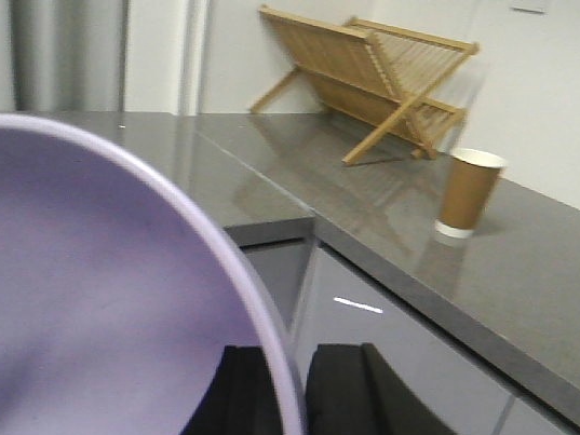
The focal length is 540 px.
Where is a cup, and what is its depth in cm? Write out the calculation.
Position in the image: (476, 170)
Opposite edges: (461, 238), (480, 151)
Apparent size = √((480 − 461)² + (238 − 151)²) = 89 px
Actual size ≈ 14.7 cm
Distance from the camera = focal length × actual size ÷ apparent size = 540 × 14.7 ÷ 89 = 89.2 cm
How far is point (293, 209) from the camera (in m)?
0.90
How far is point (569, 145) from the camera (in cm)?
114.1
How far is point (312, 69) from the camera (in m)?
1.39
